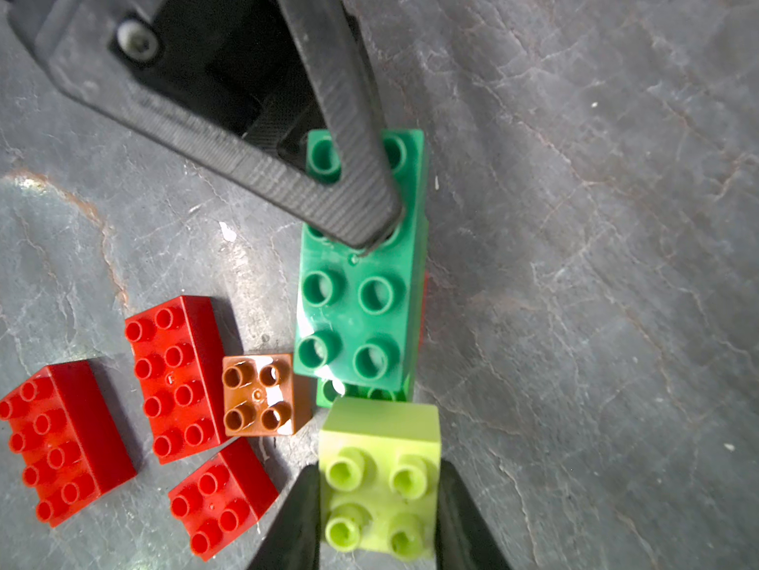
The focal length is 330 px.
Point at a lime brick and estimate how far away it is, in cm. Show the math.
Position in the image: (381, 440)
Edges: (322, 474), (438, 483)
Span in pixels = sqrt((438 - 322)^2 + (483 - 474)^2) = 116 px
True span: about 2.9 cm
Depth = focal length * true span / span in pixels = 330 * 2.9 / 116 = 8.2 cm
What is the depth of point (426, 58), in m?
0.154
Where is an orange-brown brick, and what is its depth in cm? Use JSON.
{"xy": [269, 401], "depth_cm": 14.0}
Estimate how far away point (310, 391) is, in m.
0.155
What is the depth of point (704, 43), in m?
0.135
